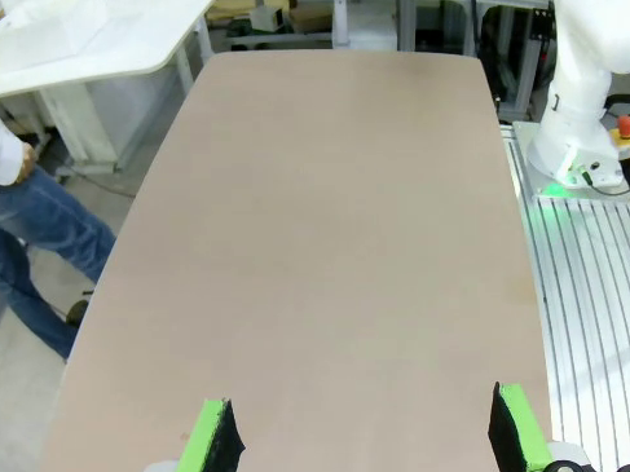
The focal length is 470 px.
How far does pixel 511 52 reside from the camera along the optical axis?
2.335 meters

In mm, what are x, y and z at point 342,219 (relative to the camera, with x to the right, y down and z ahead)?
(38, -24, 665)

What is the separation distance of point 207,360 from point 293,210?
0.838 feet

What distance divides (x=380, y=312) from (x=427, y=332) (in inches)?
2.46

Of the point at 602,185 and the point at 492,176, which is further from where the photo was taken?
the point at 602,185

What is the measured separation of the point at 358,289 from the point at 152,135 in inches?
79.93

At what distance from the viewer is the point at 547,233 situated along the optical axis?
801 millimetres

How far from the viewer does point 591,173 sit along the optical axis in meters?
0.843

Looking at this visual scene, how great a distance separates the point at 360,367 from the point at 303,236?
21.1 centimetres

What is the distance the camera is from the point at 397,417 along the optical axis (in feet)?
1.563

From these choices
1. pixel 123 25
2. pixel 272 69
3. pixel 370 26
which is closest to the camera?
pixel 272 69

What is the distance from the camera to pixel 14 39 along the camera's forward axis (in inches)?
44.13

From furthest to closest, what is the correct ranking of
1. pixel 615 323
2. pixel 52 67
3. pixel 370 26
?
pixel 370 26 > pixel 52 67 > pixel 615 323

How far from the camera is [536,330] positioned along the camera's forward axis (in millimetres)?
529

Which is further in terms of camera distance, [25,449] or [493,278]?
[25,449]

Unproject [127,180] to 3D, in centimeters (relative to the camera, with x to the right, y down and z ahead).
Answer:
(-88.6, -27.1, 209.7)

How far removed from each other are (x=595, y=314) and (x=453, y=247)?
0.313 m

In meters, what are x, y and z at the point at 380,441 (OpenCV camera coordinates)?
(0.070, 0.217, 0.461)

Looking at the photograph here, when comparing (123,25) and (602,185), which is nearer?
(602,185)

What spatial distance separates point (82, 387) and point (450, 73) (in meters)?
0.870

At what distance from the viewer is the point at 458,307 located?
1.834 ft

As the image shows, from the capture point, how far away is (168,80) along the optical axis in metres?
2.456

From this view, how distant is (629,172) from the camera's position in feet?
2.892
